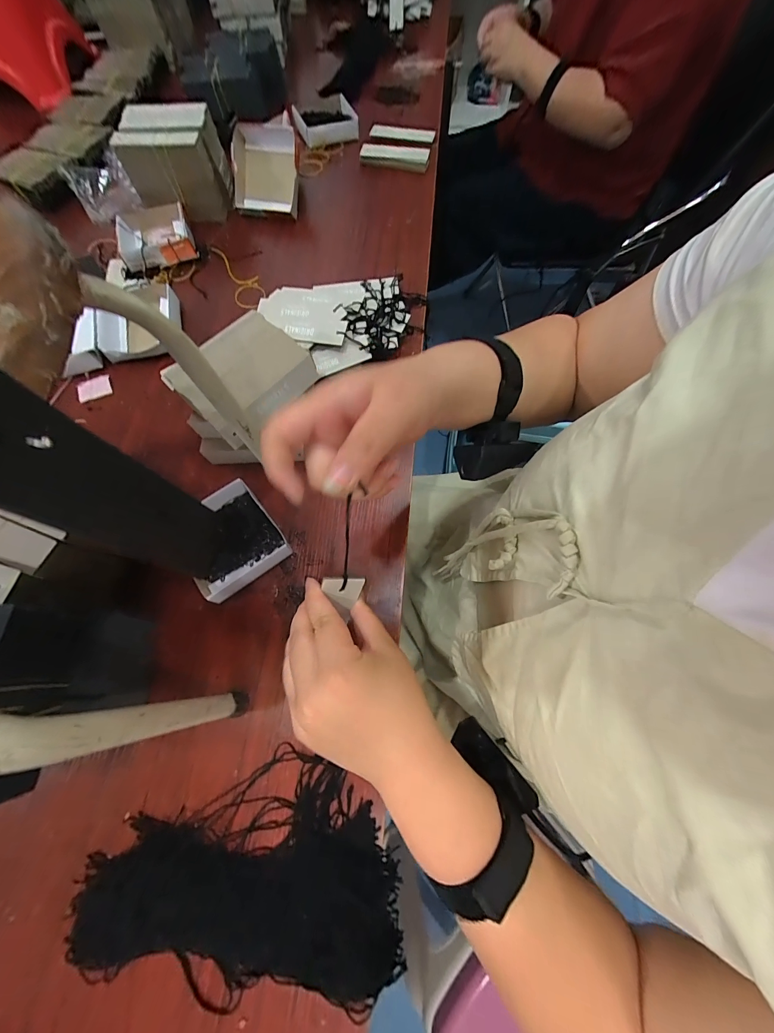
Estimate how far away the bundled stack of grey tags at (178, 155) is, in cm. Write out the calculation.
Edge pixels: (120, 162), (229, 163)
Physical size ~ 18.2 cm
Apparent size = sqrt((229 - 120)**2 + (163 - 162)**2) = 109 px
Focal length ~ 340 px
Distance = focal length * physical size / apparent size = 340 * 18.2 / 109 = 56.8 cm
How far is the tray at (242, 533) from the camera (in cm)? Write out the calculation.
Edge pixels: (194, 582), (278, 525)
Physical size ~ 11.5 cm
Apparent size = sqrt((278 - 194)**2 + (582 - 525)**2) = 102 px
Distance = focal length * physical size / apparent size = 340 * 11.5 / 102 = 38.3 cm
